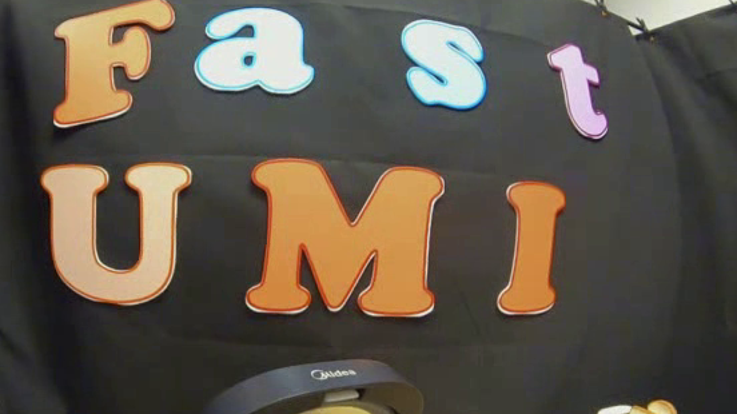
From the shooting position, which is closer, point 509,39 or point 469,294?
point 469,294

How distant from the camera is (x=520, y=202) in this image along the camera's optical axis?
88.7 centimetres

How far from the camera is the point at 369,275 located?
0.795 meters

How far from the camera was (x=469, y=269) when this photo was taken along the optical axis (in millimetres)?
845

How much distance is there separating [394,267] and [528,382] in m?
0.465

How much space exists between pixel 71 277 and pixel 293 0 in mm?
821

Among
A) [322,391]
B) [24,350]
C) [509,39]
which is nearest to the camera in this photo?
[322,391]

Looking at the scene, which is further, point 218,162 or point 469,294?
point 469,294

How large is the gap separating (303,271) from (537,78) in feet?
2.469

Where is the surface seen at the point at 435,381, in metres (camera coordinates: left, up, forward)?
(-0.165, -0.390, 0.815)

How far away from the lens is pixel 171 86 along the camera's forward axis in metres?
0.746

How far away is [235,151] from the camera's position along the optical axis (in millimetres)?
759

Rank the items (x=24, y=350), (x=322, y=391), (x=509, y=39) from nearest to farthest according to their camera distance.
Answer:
(x=322, y=391), (x=24, y=350), (x=509, y=39)

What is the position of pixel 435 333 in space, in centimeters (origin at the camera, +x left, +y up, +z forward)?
(-14.8, -27.4, 82.0)

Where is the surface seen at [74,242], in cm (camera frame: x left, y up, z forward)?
(57.1, -7.1, 68.7)

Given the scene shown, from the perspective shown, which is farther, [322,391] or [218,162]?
[218,162]

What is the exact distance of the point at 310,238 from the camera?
76.9 cm

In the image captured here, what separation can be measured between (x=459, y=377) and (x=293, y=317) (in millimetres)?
391

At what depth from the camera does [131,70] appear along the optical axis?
28.62 inches

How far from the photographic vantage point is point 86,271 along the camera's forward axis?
69.0cm

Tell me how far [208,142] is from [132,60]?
268 millimetres

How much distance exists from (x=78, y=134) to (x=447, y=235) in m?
0.773

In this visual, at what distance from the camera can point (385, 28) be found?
2.820 ft
